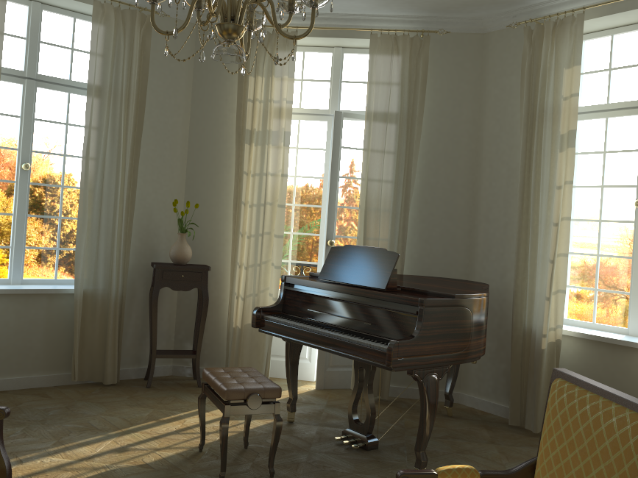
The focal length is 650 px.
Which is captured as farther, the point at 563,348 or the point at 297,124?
the point at 297,124

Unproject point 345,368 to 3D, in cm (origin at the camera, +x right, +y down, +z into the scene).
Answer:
(26, 127, 641)

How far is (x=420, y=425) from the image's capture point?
161 inches

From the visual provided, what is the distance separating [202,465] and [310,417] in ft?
4.56

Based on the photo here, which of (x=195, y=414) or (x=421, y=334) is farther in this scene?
(x=195, y=414)

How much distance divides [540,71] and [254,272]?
310cm

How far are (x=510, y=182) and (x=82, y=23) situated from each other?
4.21 metres

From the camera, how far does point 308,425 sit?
202 inches

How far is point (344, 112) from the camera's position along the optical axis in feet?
20.7

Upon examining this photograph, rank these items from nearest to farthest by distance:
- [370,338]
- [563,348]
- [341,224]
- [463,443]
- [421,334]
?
[421,334]
[370,338]
[463,443]
[563,348]
[341,224]

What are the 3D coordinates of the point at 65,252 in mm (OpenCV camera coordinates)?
(-2362, 126, 6071)

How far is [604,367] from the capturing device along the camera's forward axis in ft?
16.8

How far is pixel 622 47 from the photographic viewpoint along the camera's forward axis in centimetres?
542

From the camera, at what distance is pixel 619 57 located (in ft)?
17.8

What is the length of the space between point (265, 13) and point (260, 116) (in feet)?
12.1

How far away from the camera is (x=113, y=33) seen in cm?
574

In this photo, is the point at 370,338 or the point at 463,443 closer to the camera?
the point at 370,338

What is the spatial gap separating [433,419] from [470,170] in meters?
2.82

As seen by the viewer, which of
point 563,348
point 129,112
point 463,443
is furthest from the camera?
point 129,112

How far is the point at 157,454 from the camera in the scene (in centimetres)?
427

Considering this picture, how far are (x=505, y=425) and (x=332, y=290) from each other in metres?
2.09

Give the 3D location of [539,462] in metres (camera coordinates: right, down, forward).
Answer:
(0.77, 0.78, 2.31)

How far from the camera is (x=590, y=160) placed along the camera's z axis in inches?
220
